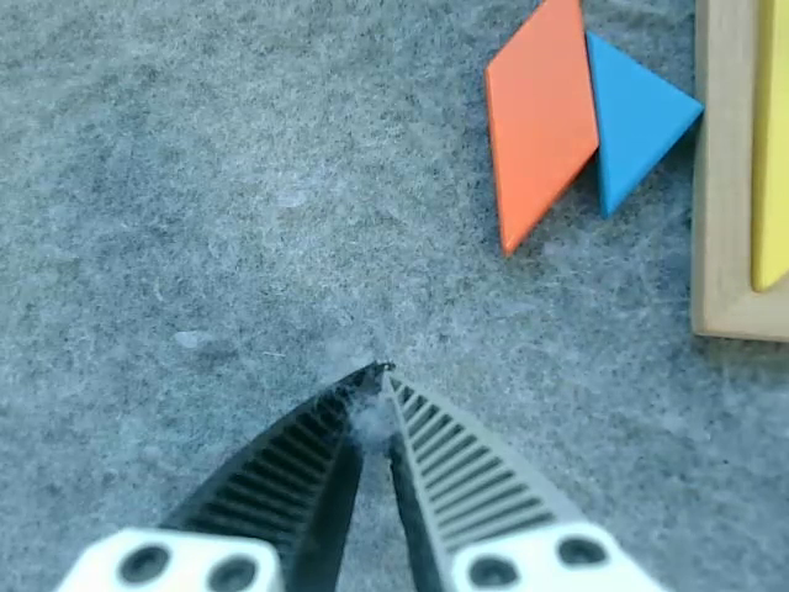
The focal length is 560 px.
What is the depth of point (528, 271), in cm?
13.9
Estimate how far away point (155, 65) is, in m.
0.168
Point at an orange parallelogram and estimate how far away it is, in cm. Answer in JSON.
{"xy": [539, 117], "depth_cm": 13.5}
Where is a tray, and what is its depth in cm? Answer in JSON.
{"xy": [721, 185], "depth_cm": 12.6}
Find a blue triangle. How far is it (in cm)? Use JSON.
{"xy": [635, 111], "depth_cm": 13.2}
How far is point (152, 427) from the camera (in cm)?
14.9
